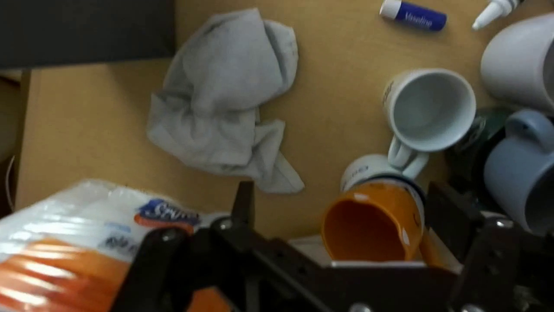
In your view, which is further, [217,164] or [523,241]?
[217,164]

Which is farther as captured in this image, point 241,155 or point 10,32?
point 241,155

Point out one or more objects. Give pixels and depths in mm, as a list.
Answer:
- table (340, 86): 392 mm

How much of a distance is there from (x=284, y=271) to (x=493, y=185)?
282 millimetres

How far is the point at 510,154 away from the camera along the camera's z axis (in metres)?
0.27

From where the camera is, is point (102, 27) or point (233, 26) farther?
point (233, 26)

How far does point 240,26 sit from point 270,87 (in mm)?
73

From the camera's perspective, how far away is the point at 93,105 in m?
0.45

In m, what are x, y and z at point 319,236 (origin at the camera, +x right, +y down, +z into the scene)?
(0.054, 0.108, 0.431)

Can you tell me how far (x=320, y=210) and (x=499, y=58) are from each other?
26.7 cm

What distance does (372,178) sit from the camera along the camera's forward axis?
0.33 metres

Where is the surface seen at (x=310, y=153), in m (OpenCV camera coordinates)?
(0.041, -0.004, 0.420)

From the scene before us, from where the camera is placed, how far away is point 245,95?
0.35 metres

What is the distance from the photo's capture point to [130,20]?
0.987 ft

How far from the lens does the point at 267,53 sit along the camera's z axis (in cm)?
35.7

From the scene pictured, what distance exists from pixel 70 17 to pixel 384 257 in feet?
1.12

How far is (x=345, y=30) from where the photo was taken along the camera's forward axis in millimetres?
374

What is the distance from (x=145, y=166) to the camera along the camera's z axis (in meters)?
0.46
